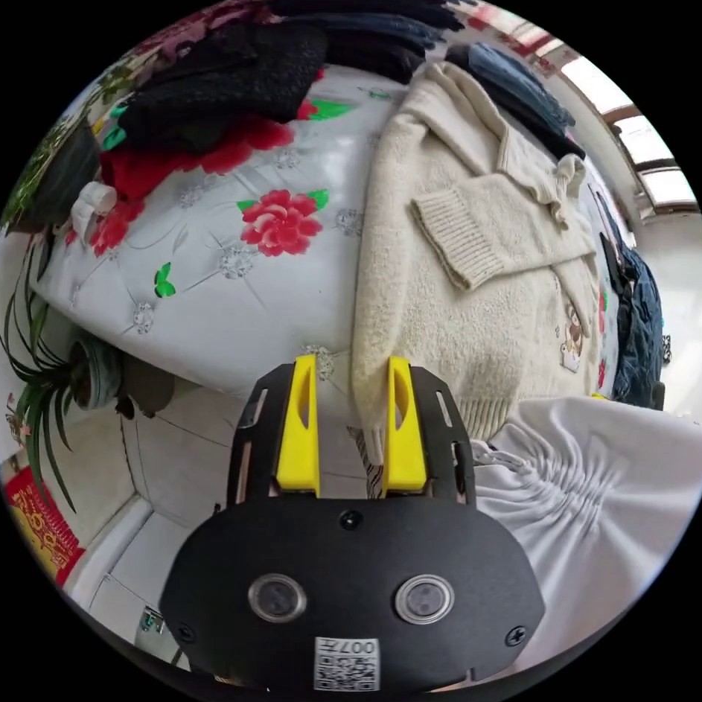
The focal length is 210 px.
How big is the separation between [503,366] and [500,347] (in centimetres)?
2.0

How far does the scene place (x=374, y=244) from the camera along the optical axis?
0.160 metres

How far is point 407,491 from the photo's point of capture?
0.059 meters

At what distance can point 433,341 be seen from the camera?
173mm

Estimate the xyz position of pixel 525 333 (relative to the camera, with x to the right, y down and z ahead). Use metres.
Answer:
(0.194, -0.021, 0.183)

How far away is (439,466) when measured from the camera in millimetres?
63

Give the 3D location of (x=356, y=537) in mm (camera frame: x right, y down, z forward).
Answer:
(1, 48, 40)

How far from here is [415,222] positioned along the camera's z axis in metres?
0.167

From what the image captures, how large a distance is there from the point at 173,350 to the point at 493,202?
1.253ft

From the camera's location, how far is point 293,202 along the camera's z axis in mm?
167

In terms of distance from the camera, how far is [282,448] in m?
0.069

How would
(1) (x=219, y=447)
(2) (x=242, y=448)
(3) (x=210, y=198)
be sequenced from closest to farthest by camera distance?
(2) (x=242, y=448), (3) (x=210, y=198), (1) (x=219, y=447)

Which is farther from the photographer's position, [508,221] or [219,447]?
[219,447]

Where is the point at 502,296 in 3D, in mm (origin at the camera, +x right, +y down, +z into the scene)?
(159, -58, 181)

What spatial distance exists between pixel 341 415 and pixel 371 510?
0.141m

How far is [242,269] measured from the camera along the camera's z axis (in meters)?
0.160

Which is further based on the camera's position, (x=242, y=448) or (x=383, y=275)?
(x=383, y=275)

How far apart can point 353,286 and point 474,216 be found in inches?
6.22

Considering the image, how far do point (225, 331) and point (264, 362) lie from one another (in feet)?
0.146

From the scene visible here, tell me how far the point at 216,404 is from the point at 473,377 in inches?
43.04

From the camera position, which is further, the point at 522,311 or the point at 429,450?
the point at 522,311

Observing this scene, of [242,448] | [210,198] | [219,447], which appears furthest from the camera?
[219,447]

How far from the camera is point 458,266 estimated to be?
6.68 inches
